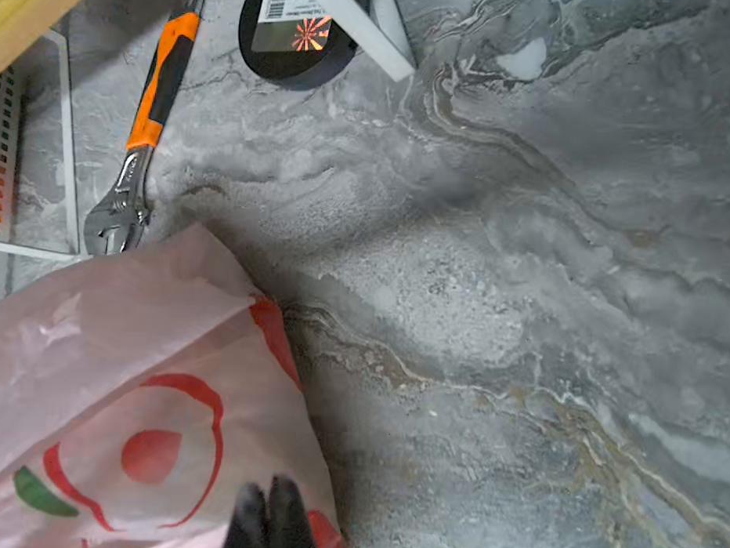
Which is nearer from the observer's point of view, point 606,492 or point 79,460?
point 79,460

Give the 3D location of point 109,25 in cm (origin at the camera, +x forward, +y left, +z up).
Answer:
(39.7, 21.8, 19.8)

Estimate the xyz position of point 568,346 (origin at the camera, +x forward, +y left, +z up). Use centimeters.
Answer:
(24.0, -8.0, -2.6)

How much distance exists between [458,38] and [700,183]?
122mm

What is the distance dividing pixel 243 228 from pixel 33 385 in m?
0.151

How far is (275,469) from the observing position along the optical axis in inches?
8.58

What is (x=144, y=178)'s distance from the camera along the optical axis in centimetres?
35.2

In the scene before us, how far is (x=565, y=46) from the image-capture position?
0.825 feet

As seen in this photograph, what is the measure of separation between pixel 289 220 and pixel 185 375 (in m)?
0.115

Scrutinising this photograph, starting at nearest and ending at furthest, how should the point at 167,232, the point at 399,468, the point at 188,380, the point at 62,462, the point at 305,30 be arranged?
the point at 62,462 → the point at 188,380 → the point at 399,468 → the point at 305,30 → the point at 167,232

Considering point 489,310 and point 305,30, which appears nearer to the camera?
point 489,310

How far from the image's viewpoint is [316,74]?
289mm

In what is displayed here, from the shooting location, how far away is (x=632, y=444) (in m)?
0.229

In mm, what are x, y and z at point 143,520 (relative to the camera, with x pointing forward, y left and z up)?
(186, 80, -82)

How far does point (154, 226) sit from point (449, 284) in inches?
8.17

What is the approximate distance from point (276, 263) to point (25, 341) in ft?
0.454

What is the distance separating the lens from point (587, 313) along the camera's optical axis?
23.9 centimetres

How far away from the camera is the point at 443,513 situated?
25.3 centimetres

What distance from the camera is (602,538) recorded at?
0.230 m

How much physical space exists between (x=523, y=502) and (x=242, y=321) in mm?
137

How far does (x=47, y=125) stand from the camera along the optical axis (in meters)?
0.416

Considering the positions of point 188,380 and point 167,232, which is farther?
point 167,232

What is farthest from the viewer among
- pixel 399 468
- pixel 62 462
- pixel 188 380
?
pixel 399 468
